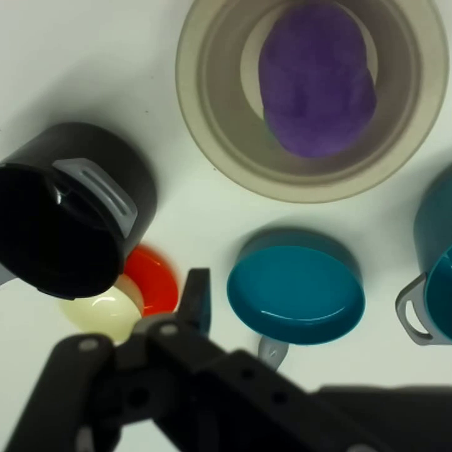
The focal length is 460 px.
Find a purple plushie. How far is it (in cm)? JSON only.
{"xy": [316, 82], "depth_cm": 24.7}
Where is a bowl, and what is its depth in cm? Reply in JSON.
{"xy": [227, 26], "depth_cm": 27.0}
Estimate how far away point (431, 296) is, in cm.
31.2
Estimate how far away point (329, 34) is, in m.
0.249
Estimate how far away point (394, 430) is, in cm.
8.6
